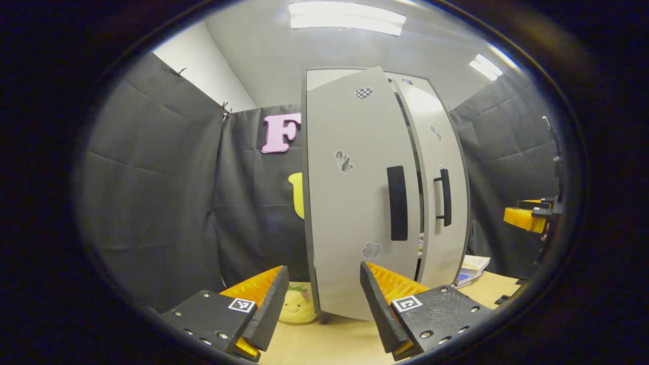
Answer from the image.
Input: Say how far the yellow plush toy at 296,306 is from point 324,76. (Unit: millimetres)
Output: ~1112 millimetres.
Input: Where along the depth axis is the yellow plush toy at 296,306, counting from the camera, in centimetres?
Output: ~49.0 centimetres.
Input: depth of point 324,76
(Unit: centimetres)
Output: ~54.7 centimetres.
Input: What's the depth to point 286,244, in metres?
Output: ~0.995 metres.
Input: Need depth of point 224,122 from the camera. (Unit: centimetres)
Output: ~107.6 centimetres.
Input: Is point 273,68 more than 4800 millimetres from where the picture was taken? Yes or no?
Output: No.
